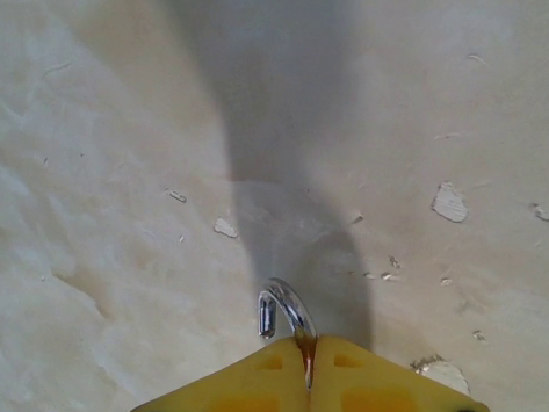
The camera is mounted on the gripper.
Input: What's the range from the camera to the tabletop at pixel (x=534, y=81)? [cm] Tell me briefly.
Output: The tabletop at pixel (x=534, y=81) sits about 7.6 centimetres away.
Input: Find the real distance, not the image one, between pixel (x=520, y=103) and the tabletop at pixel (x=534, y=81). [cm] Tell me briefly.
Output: 0.4 centimetres
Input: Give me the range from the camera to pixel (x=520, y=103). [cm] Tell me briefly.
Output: Pixel (x=520, y=103) sits about 7.8 centimetres away.
